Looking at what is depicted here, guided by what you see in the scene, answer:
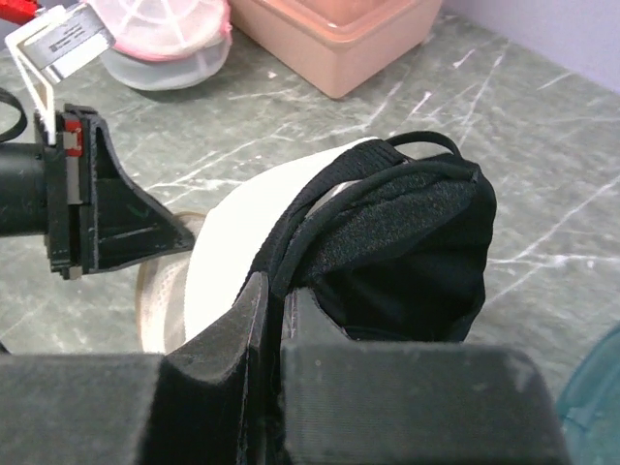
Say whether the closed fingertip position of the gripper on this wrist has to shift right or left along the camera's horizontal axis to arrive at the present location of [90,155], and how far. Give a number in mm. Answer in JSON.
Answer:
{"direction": "left", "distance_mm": 119}

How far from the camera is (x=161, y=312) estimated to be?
0.989ft

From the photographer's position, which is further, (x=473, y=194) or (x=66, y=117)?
(x=66, y=117)

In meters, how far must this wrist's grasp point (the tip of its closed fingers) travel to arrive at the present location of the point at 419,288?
0.050

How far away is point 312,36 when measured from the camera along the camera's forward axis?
17.98 inches

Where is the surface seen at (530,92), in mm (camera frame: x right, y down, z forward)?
(288, -183, 551)

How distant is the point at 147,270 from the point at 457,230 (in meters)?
0.244

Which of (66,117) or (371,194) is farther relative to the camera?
(66,117)

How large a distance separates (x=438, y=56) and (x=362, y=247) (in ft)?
1.746

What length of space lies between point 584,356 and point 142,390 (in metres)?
0.470

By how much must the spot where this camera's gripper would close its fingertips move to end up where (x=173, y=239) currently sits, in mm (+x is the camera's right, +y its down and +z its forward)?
(-93, -13, 164)

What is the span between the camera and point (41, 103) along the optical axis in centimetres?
21.7

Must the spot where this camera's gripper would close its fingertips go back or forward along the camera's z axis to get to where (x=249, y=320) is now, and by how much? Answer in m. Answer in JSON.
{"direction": "back", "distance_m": 0.052}

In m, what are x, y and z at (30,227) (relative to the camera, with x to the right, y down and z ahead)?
(-0.164, -0.003, 0.240)

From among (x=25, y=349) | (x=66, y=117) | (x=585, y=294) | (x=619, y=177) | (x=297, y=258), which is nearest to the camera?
(x=297, y=258)

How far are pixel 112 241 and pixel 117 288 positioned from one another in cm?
16.3

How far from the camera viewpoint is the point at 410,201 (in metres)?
0.138

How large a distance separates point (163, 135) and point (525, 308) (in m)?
0.449

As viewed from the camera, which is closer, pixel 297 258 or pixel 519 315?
pixel 297 258

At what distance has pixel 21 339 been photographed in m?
0.397

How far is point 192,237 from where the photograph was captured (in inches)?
12.74

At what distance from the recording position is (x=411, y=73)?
0.563 metres

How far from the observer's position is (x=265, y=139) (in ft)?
1.672

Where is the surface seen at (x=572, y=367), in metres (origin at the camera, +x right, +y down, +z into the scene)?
(0.244, 0.126, 0.395)

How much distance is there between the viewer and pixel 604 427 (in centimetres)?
37.1

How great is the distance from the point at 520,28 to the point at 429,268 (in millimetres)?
573

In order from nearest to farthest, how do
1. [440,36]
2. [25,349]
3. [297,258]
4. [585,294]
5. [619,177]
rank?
[297,258]
[25,349]
[585,294]
[619,177]
[440,36]
